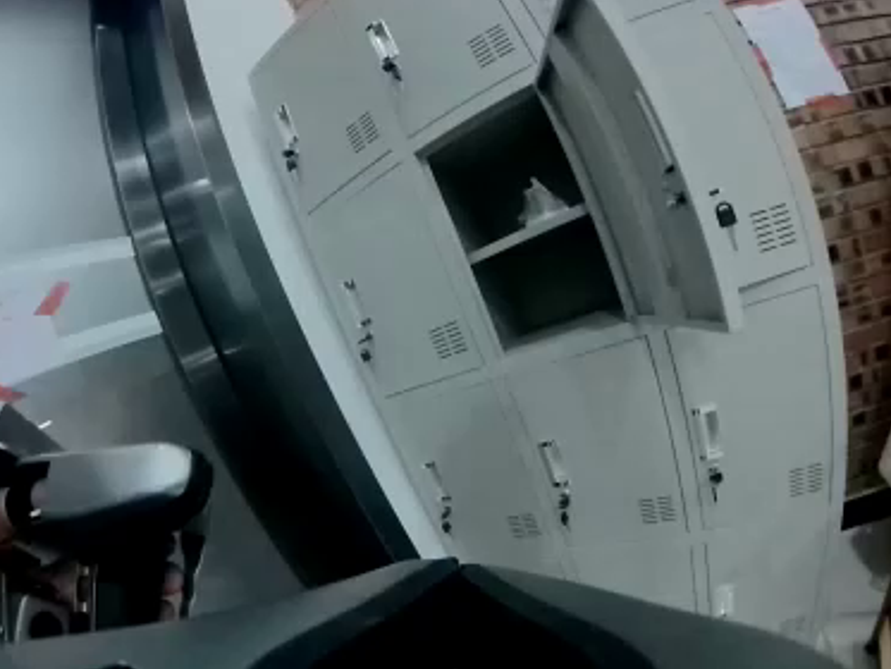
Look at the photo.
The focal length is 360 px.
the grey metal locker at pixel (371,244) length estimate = 16.8 inches
